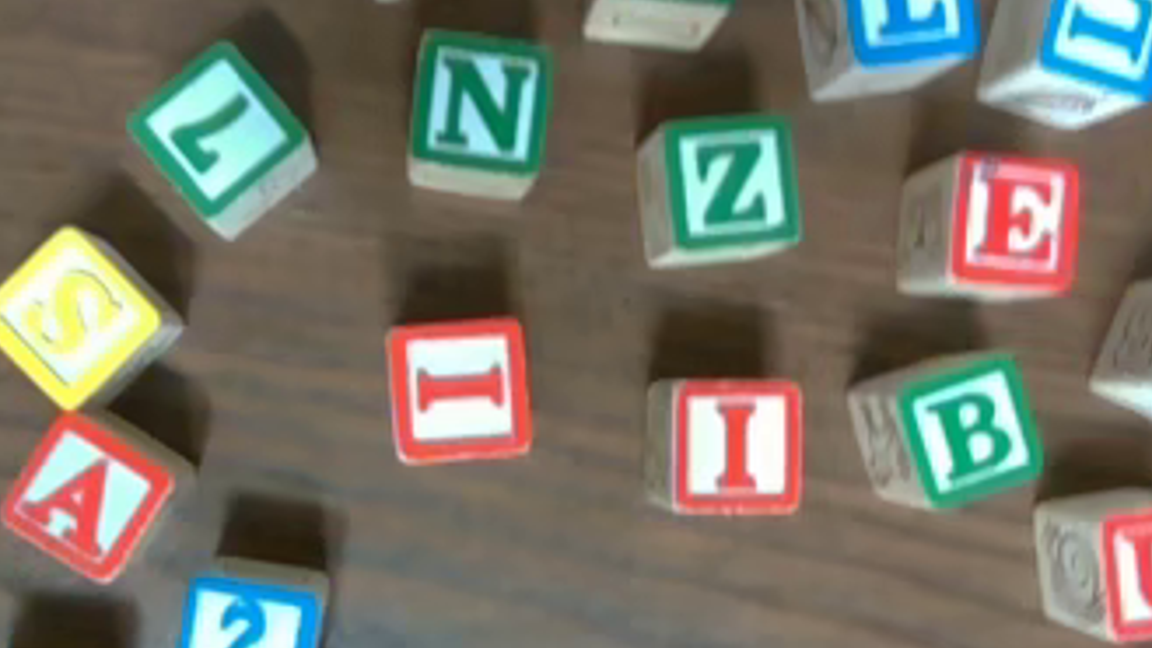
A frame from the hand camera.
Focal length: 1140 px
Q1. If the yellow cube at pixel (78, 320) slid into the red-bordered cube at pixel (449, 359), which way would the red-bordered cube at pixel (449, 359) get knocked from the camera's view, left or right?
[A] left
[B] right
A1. [B] right

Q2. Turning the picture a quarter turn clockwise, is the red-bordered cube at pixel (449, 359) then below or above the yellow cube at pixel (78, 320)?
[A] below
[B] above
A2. [A] below

